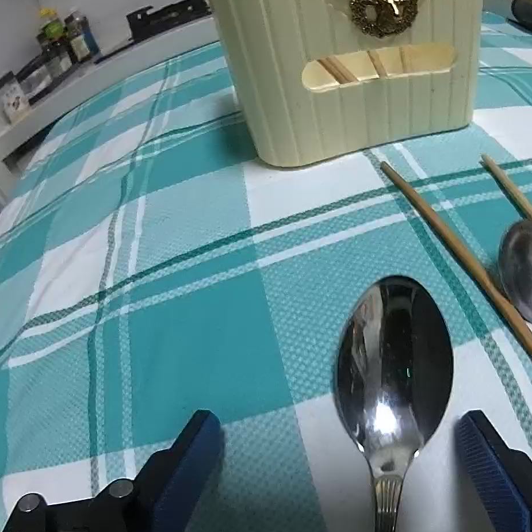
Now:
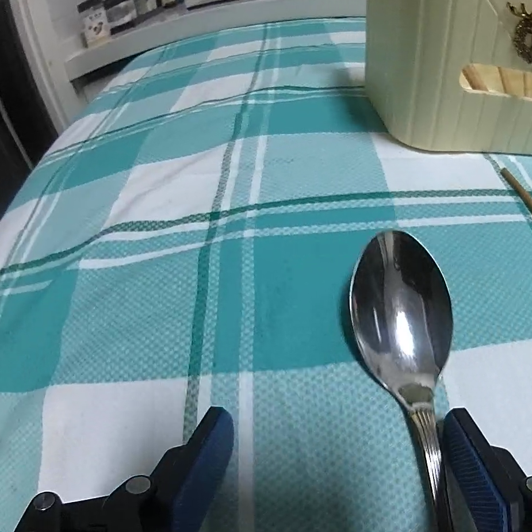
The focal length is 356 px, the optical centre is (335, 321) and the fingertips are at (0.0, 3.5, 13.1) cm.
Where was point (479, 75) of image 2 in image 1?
[343, 65]
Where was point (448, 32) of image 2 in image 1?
[272, 38]
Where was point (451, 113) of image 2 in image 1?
[307, 120]
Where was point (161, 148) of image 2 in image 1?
[64, 228]
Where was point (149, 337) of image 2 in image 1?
[60, 425]
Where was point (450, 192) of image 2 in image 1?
[317, 210]
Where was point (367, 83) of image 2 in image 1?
[241, 107]
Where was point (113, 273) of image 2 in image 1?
[33, 367]
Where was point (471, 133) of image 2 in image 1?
[340, 133]
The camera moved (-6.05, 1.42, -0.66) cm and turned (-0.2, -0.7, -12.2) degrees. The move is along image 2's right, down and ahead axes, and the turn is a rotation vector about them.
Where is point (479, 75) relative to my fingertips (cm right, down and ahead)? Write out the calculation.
Match in image 1: (343, 65)
Lens distortion: too large to triangulate
Depth ≈ 16.2 cm
Right of the camera ≈ 8.6 cm
Down from the camera ≈ -14.7 cm
From the fingertips = (right, down, depth) - fingertips = (8.6, -14.7, 16.2) - (0.0, 3.5, 13.1) = (8.6, -18.2, 3.1) cm
If I closed now, would that point be between the fingertips? no
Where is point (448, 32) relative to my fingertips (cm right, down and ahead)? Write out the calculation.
Match in image 1: (272, 38)
Lens distortion: too large to triangulate
Depth ≈ 13.8 cm
Right of the camera ≈ 6.2 cm
Down from the camera ≈ -15.7 cm
From the fingertips = (right, down, depth) - fingertips = (6.2, -15.7, 13.8) - (0.0, 3.5, 13.1) = (6.2, -19.2, 0.7) cm
If I closed now, would that point be between the fingertips? no
